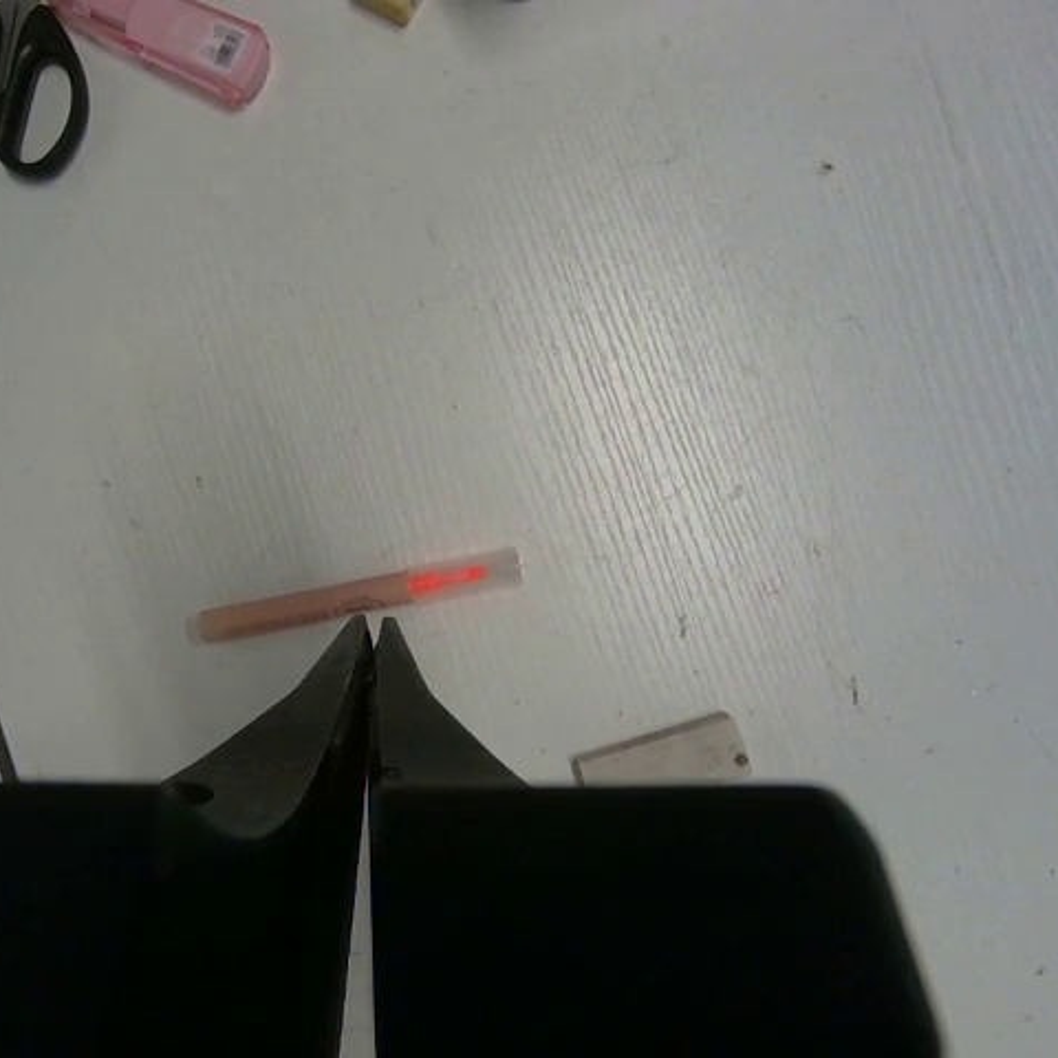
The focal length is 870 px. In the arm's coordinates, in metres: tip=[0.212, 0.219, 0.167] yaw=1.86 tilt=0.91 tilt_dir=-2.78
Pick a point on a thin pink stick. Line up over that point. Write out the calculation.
Thin pink stick: at (358, 591)
Spot straight below the gripper: (427, 599)
Offset right in the image: about -0.024 m
Offset up in the image: about 0.002 m
Image right, in the arm's axes = (cos(yaw), sin(yaw)) = (cos(1.86), sin(1.86)) = (-0.285, 0.958)
Image up, in the arm's axes = (-sin(yaw), cos(yaw)) = (-0.958, -0.285)
Move = offset right * image right + offset up * image up = -0.024 * (-0.285, 0.958) + 0.002 * (-0.958, -0.285) = (0.005, -0.024) m
Target = tip + move = (0.212, 0.219) + (0.005, -0.024) = (0.217, 0.195) m
Length of the move = sqrt(0.005^2 + (-0.024)^2) = 0.025 m
Lined up before moving (within 0.02 m)? 0.025 >= 0.02, so no
